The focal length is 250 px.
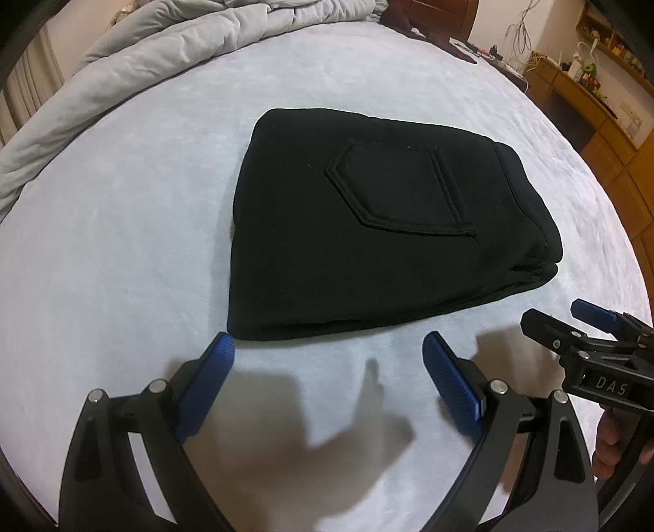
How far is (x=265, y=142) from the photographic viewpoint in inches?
6.54

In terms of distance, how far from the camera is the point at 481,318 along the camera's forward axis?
0.180 m

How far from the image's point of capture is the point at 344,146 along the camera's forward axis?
0.169 m

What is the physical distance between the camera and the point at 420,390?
151 millimetres

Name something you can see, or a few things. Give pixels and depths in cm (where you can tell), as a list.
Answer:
- black pants (379, 229): 14.3 cm
- rumpled grey duvet (171, 53)

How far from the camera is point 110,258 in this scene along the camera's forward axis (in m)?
0.164

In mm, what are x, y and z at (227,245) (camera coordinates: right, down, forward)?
(-78, -20, 184)

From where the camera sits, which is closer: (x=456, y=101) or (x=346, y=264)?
(x=346, y=264)

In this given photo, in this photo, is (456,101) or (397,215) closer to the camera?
(397,215)

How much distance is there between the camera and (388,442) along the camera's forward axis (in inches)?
5.24

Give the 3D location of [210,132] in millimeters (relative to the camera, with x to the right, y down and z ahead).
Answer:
(-142, -167, 248)

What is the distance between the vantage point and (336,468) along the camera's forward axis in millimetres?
123

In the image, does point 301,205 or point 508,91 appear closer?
point 301,205

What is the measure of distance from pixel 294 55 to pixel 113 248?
0.524 metres

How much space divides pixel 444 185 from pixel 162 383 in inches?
7.93

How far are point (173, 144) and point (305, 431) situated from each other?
0.320 metres

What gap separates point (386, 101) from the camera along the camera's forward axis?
32.3cm

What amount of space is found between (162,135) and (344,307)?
1.047 ft
